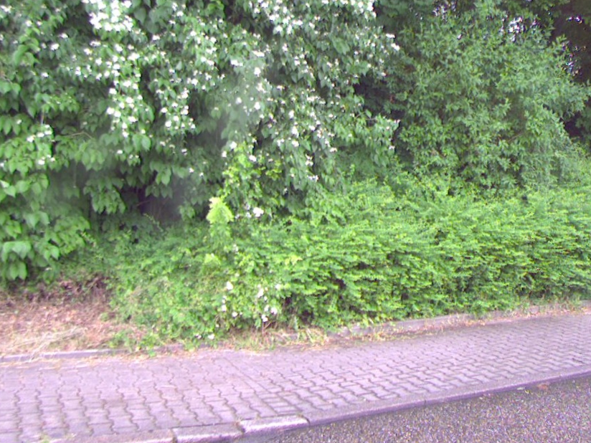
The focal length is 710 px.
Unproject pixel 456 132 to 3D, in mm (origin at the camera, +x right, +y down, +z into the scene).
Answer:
(2078, -1107, 9157)

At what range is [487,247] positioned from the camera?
26.8 feet

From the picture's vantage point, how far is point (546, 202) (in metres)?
8.60

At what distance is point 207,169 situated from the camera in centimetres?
752

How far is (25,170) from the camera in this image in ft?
20.6

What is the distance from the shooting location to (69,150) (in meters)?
6.65

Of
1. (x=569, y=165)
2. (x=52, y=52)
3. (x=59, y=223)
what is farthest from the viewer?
(x=569, y=165)

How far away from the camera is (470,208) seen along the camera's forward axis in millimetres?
8217

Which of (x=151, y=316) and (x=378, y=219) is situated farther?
(x=378, y=219)

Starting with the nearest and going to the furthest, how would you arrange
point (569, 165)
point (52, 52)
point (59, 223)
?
1. point (52, 52)
2. point (59, 223)
3. point (569, 165)

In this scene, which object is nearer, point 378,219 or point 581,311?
point 378,219

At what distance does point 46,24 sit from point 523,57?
20.8ft

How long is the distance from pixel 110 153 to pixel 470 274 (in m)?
4.21

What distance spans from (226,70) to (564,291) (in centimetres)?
515

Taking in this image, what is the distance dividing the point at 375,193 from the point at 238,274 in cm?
207

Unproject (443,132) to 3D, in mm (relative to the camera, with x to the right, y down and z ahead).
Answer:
(1908, -1104, 9116)

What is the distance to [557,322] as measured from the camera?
803 centimetres

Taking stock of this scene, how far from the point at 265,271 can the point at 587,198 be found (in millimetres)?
4905

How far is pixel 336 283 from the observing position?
721 cm

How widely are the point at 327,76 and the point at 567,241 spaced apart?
3.60 m

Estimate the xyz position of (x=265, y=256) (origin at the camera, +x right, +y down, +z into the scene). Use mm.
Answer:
(-291, 321, 6903)

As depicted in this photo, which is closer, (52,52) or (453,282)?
(52,52)

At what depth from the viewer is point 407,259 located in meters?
7.57
